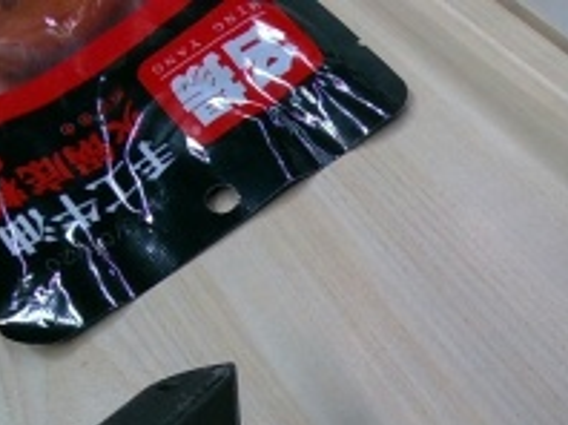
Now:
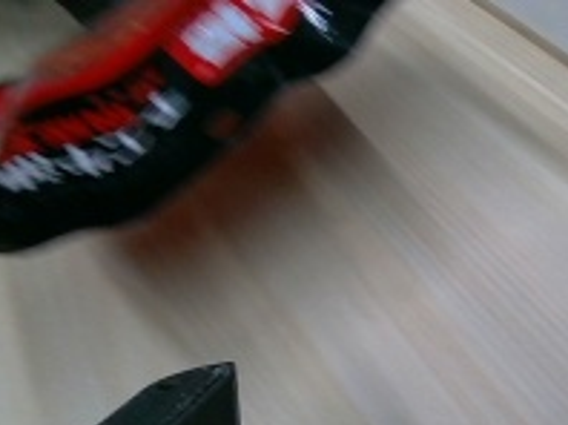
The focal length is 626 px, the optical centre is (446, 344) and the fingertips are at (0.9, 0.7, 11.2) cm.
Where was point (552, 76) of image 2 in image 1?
[486, 14]
